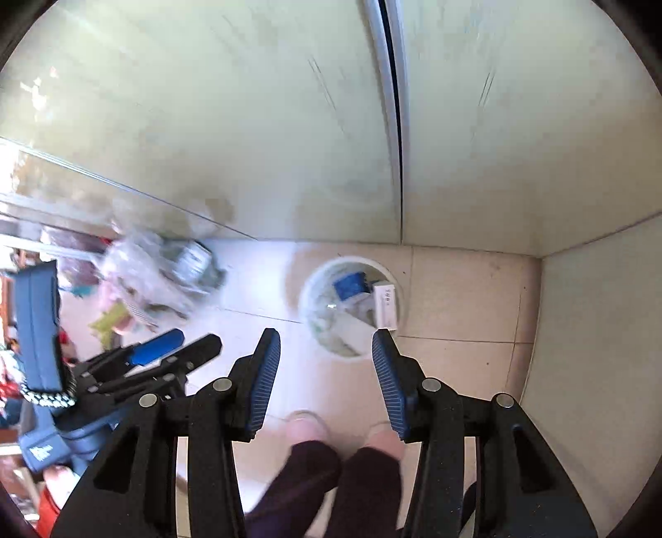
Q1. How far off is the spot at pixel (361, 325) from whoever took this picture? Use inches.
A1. 17.9 in, roughly.

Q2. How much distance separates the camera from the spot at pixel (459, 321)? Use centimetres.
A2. That's 48.1 cm.

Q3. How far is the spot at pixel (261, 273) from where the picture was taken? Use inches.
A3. 25.3 in, roughly.

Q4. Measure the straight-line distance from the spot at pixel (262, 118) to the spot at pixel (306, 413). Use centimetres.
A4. About 66.0 cm apart.

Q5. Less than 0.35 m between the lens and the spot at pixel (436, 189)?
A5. yes

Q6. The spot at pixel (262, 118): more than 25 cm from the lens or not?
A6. no

